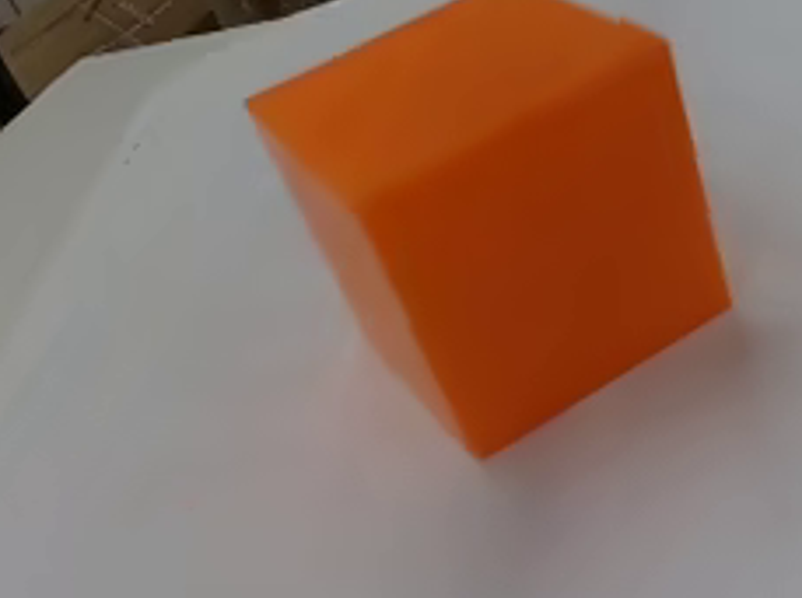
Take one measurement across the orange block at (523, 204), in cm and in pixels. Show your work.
Real size ≈ 6.5 cm
Edges: (428, 19), (612, 377)
Size in the image = √((612 − 428)² + (377 − 19)²) = 403 px
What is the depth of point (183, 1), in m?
3.404
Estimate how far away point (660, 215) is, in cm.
15.5
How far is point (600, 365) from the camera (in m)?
0.164
